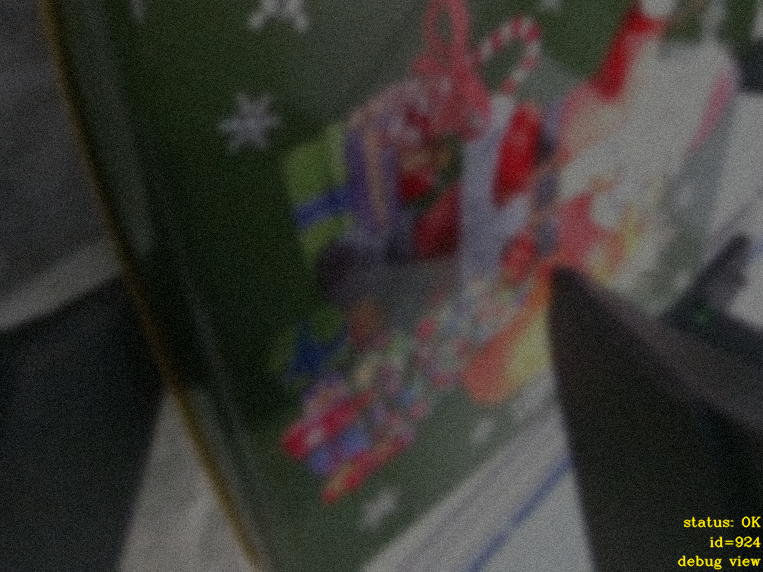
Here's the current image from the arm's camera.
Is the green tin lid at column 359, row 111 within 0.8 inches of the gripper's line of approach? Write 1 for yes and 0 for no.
0
